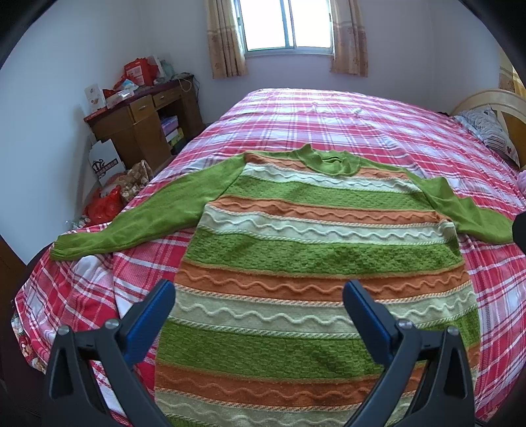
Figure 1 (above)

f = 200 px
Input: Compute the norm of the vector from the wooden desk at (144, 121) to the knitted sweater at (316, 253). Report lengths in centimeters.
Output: Approximately 165.6 centimetres
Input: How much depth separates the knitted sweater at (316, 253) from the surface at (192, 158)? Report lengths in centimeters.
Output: Approximately 23.1 centimetres
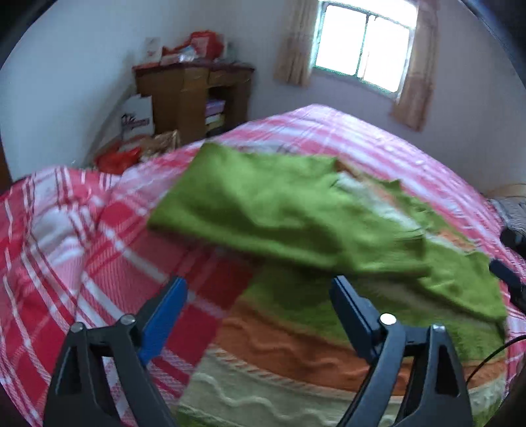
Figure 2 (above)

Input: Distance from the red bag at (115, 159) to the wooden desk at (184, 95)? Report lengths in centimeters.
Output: Approximately 67.3 centimetres
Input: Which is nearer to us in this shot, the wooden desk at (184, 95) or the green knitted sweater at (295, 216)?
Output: The green knitted sweater
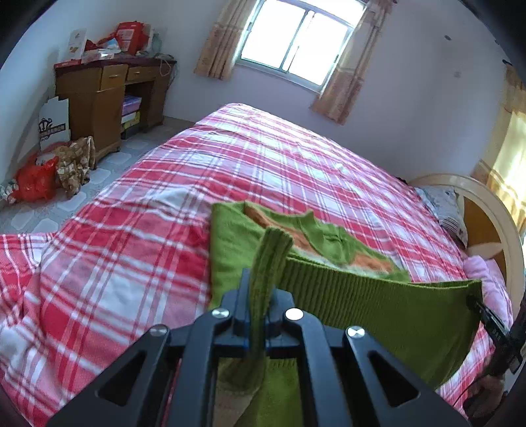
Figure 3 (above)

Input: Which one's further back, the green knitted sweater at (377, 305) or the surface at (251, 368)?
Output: The green knitted sweater at (377, 305)
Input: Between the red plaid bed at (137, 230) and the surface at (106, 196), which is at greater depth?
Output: The surface at (106, 196)
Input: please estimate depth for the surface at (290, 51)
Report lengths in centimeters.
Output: Approximately 148.8 centimetres
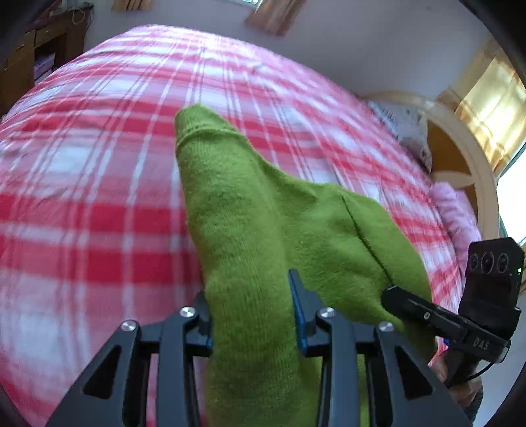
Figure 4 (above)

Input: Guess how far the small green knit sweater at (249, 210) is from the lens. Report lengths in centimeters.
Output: Approximately 11.2 centimetres
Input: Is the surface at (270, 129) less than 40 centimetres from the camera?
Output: Yes
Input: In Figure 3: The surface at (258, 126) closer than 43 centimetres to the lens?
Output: No
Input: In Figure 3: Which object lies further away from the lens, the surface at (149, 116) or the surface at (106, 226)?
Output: The surface at (149, 116)
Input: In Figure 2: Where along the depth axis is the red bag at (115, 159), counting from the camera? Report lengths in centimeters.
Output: Approximately 111.0 centimetres
